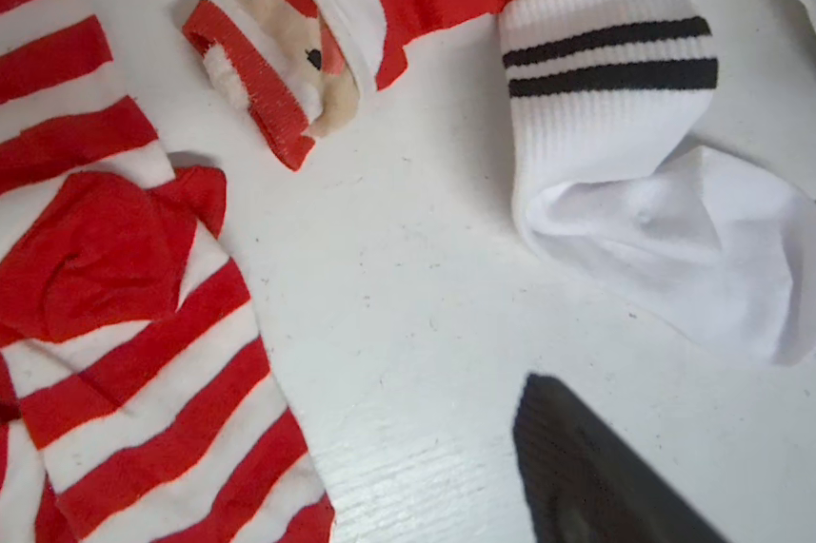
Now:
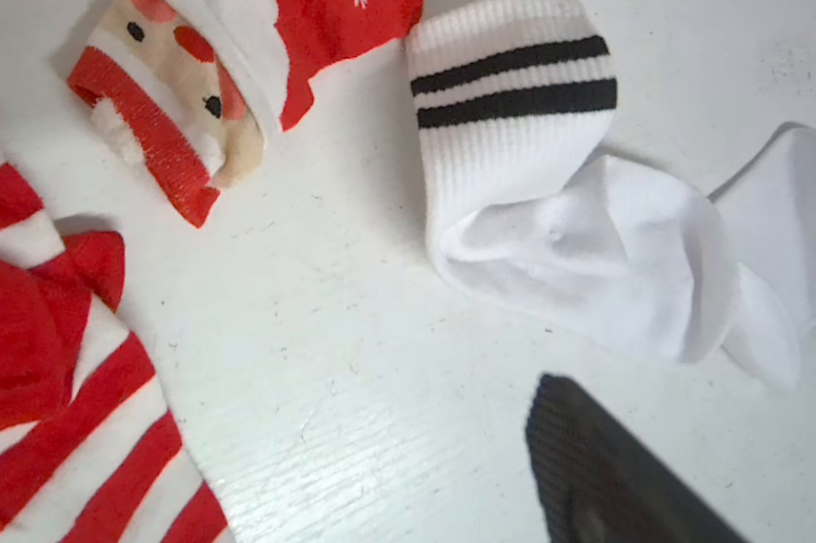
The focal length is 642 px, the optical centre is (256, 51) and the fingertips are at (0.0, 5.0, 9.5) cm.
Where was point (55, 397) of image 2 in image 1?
[164, 302]
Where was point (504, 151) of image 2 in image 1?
[596, 123]
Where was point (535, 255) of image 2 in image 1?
[623, 234]
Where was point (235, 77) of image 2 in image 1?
[336, 34]
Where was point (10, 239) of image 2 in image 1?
[130, 161]
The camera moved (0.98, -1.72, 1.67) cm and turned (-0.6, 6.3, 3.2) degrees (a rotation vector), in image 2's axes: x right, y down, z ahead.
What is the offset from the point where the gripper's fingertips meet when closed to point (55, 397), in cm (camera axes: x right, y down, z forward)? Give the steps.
Same point in image 1: (164, 302)
Lens distortion: small
Without the rotation = (164, 302) rotated by (0.6, -6.3, -3.2) degrees = (105, 306)
Parallax in y = 306 - 397 = -91 px
Pixels from centre = 306 - 51 = 255 px
Depth = (focal length * move down - pixels from centre * move ahead) / parallax = (642 * (-1.72) - 255 * 1.67) / (-91) = (-1104.24 - 425.85) / (-91) = -1530.09 / (-91) = 16.8 cm
Right of the camera ~ -5.3 cm
Down from the camera ~ 8.5 cm
Offset = (right, down, depth) - fingertips = (-5.3, 8.5, 16.8) - (0.0, 5.0, 9.5) = (-5.3, 3.5, 7.3) cm
Would closing now pinch that exact spot? no
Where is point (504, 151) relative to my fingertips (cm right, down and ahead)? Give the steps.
Same point in image 1: (596, 123)
Lens distortion: small
Without the rotation = (596, 123) rotated by (0.6, -6.3, -3.2) degrees = (513, 97)
Parallax in y = 97 - 151 = -54 px
Pixels from centre = 97 - 51 = 46 px
Depth = (focal length * move down - pixels from centre * move ahead) / parallax = (642 * (-1.72) - 46 * 1.67) / (-54) = (-1104.24 - 76.82) / (-54) = -1181.06 / (-54) = 21.9 cm
Right of the camera ~ 8.5 cm
Down from the camera ~ 3.2 cm
Offset = (right, down, depth) - fingertips = (8.5, 3.2, 21.9) - (0.0, 5.0, 9.5) = (8.5, -1.8, 12.4) cm
Would closing now pinch that exact spot? no
